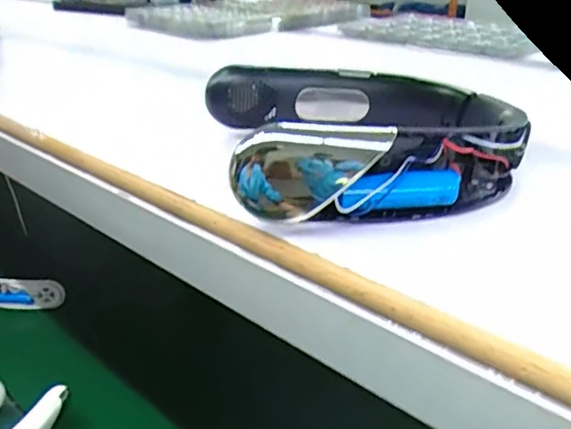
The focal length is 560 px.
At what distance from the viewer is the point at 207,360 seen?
1.184 meters

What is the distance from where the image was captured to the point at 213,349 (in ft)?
3.826

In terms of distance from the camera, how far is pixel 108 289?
1004mm

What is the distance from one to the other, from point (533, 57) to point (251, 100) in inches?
20.70

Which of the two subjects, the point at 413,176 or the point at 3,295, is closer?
the point at 413,176

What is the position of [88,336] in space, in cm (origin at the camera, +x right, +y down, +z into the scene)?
(-37.5, 23.2, 106.7)

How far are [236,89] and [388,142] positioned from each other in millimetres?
189

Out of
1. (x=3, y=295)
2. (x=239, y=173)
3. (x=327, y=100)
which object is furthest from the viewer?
(x=3, y=295)

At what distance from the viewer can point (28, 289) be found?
3.365ft

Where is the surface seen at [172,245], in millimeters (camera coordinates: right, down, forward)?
(-163, 44, 811)

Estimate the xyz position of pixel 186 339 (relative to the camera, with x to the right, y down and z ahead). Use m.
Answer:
(-0.199, 0.253, 1.129)

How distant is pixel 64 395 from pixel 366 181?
0.630m

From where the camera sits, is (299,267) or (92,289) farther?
(92,289)

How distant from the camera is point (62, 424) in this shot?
768 mm

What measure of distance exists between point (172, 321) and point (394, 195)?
33.69 inches

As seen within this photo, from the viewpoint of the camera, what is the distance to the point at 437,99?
42.4 cm

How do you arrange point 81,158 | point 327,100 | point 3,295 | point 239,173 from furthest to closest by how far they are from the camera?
1. point 3,295
2. point 327,100
3. point 81,158
4. point 239,173

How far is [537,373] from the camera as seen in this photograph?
0.676ft

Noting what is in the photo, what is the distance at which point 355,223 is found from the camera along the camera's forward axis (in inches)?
12.01

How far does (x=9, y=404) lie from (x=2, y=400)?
2.7 centimetres

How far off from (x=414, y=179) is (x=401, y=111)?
157 mm

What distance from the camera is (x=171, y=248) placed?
82.3cm

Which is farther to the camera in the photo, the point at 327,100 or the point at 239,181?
the point at 327,100
